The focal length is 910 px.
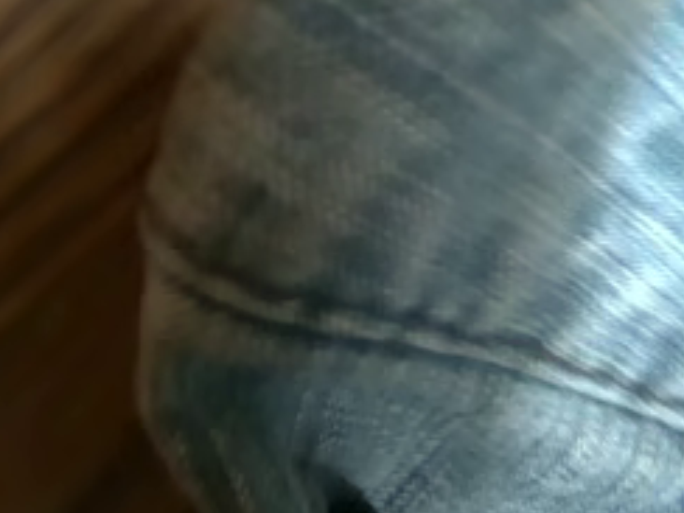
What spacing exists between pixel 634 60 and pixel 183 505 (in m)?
0.064

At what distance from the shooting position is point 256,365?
84 mm

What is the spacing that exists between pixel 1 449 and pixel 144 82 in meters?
0.042

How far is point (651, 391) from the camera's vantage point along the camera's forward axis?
0.282 ft

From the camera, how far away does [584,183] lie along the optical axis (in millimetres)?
82

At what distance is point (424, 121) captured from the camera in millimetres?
81

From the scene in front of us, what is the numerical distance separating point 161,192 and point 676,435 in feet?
0.176

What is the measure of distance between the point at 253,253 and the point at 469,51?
0.086 ft

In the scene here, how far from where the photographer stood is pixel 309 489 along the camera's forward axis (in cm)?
8.4

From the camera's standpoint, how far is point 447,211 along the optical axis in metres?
0.082

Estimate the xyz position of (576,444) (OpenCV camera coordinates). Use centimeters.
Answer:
(2.2, 1.7, 8.7)

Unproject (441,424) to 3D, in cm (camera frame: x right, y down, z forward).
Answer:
(0.9, 1.5, 8.5)

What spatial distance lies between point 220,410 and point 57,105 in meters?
0.033

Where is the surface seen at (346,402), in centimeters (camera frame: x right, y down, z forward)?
(0.0, 1.3, 8.4)

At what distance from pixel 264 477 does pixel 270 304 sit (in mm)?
16

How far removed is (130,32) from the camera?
85mm

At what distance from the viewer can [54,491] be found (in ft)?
0.320

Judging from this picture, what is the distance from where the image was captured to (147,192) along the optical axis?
0.288 feet
